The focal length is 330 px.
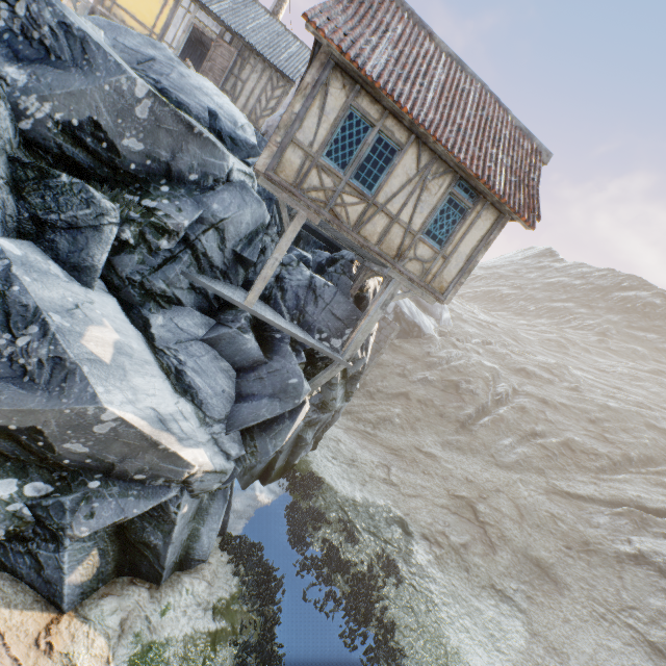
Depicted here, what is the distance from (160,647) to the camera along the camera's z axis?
652 centimetres

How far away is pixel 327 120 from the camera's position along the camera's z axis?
7836 mm

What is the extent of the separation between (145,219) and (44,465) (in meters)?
5.21

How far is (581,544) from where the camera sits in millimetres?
18016

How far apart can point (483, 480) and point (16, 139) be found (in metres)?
24.7

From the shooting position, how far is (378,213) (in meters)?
8.71

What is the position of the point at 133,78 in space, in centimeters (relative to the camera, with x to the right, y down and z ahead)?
(-361, -461, 603)

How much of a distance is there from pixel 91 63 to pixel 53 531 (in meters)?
8.16

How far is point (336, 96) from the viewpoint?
25.3 ft

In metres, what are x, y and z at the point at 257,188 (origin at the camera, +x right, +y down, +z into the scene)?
(-2.34, -4.47, 10.32)

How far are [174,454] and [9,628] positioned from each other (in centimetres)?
333

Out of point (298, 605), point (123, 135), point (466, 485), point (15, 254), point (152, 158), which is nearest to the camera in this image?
point (15, 254)

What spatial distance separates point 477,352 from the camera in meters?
40.0

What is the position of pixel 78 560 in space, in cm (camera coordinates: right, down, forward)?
(-479, 428, 627)

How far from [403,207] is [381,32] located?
4284mm

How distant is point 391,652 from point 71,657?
863 cm

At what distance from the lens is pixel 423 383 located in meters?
29.7

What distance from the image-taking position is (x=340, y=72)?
24.9 feet

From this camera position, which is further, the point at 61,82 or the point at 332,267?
the point at 332,267

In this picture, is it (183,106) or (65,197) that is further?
(183,106)

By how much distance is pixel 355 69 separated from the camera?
7.36 m

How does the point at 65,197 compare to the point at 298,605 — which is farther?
the point at 298,605

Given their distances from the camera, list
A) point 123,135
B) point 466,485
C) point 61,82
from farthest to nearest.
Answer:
point 466,485, point 123,135, point 61,82
